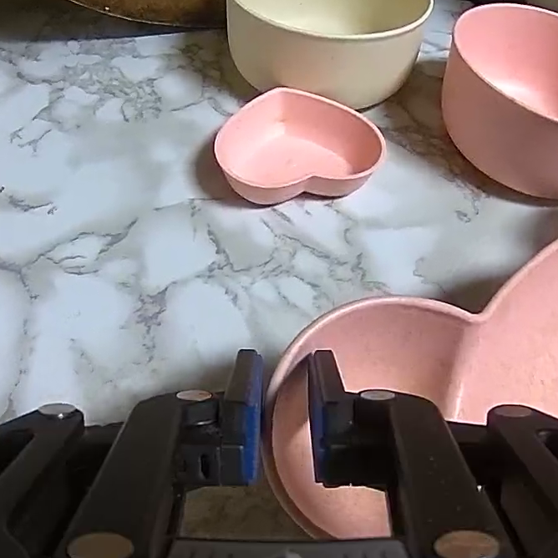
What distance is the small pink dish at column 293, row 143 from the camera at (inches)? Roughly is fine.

I'd estimate 12 in.

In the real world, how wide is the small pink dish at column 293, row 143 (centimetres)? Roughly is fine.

Around 8 cm, I'd say.

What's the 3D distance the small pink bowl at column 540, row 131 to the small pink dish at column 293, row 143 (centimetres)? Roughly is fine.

It's about 12 cm.

